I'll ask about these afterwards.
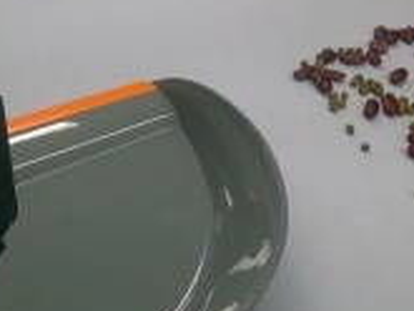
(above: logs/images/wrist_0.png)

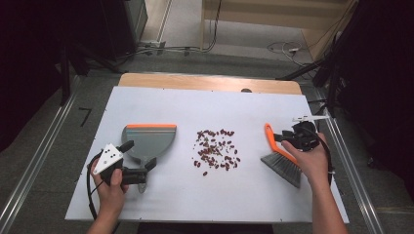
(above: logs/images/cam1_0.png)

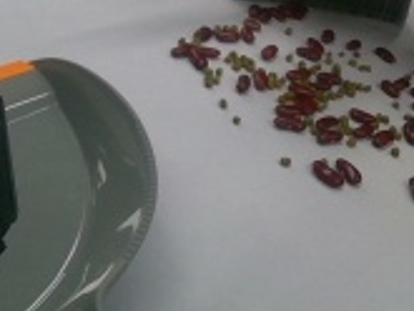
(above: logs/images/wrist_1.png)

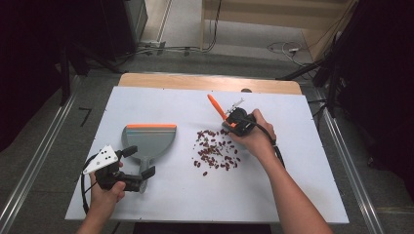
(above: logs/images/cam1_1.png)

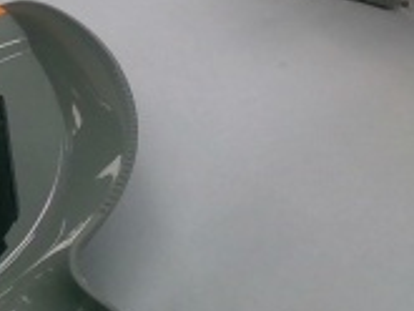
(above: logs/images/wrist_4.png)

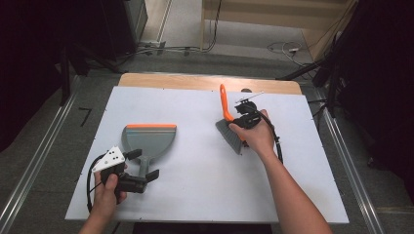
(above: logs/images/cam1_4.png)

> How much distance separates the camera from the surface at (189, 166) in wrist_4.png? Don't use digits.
twenty-one centimetres
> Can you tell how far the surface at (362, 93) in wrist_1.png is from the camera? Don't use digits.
thirty-three centimetres
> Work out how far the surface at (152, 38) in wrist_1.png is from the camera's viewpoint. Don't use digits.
thirty-two centimetres
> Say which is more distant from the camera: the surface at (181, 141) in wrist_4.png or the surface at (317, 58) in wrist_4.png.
the surface at (317, 58) in wrist_4.png
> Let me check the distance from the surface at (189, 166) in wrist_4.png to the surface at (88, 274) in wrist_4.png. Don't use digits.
six centimetres
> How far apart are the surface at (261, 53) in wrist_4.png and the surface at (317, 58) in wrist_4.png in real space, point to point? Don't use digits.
three centimetres
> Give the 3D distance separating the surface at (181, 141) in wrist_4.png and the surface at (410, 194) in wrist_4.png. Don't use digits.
ten centimetres
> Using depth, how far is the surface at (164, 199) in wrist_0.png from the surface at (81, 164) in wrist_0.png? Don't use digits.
four centimetres
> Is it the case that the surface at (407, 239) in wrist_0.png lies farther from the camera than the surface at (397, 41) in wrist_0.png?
no
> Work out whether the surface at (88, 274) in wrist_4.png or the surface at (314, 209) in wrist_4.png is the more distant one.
the surface at (314, 209) in wrist_4.png
